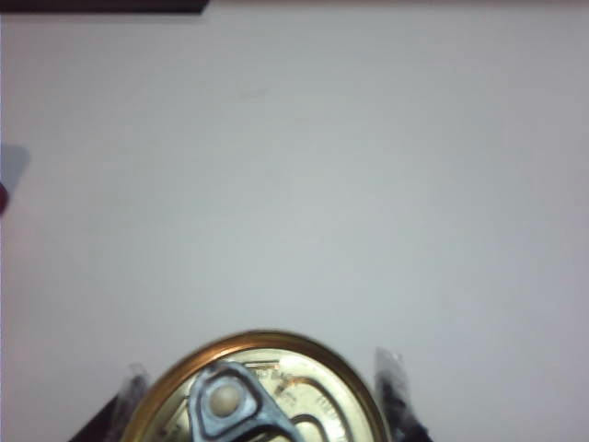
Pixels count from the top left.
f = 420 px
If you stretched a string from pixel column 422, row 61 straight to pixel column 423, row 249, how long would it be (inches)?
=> 7.9 in
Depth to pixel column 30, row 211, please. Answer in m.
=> 0.259 m
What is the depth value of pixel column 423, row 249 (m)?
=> 0.223 m
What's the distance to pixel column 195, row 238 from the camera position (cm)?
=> 23.7 cm
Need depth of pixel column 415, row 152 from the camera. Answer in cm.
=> 27.6 cm
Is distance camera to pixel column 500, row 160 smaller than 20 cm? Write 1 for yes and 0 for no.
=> 0
